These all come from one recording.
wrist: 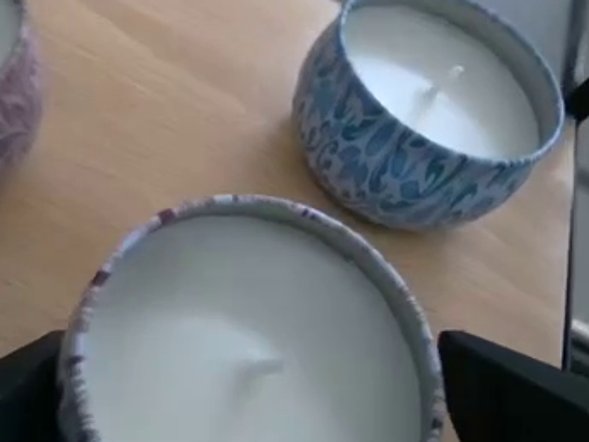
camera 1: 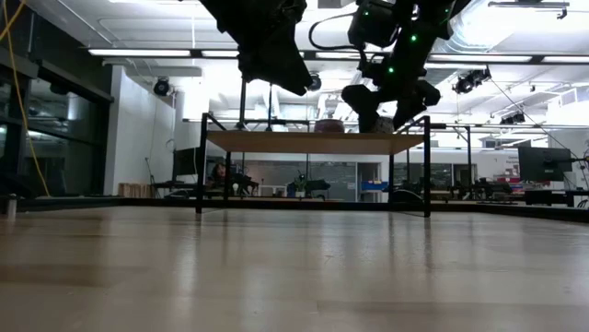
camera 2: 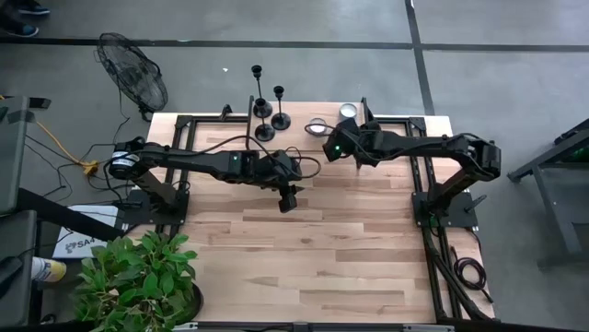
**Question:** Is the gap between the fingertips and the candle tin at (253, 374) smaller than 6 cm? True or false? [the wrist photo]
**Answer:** true

